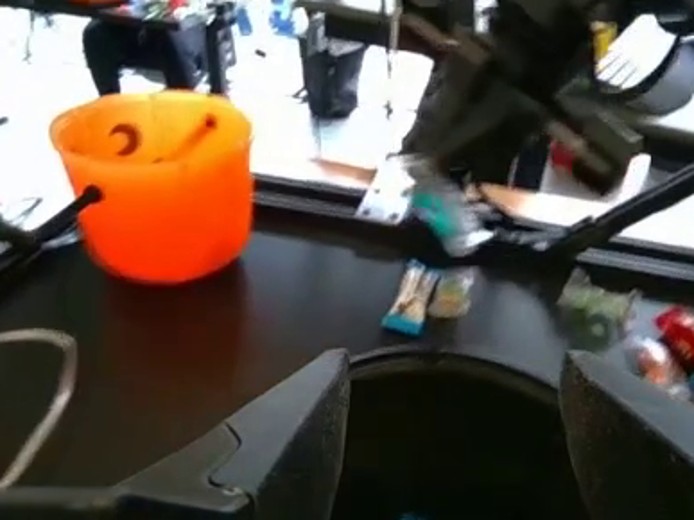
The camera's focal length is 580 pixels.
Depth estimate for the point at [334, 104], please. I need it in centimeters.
about 317.0 cm
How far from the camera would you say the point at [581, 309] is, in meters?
about 0.542 m
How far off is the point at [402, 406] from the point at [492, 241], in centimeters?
about 34.6 cm
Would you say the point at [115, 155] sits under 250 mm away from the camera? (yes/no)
no
